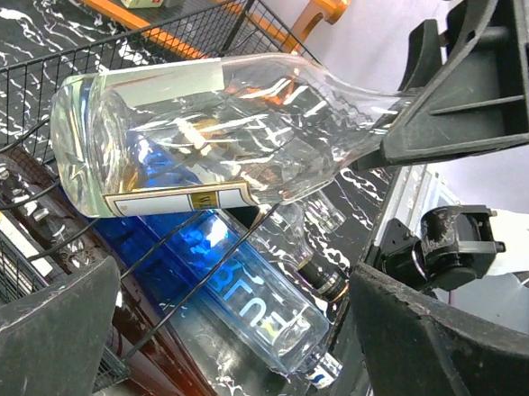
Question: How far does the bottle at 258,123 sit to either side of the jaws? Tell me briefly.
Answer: 1.4 cm to the right or so.

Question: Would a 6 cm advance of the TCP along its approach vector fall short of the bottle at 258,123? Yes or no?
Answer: yes

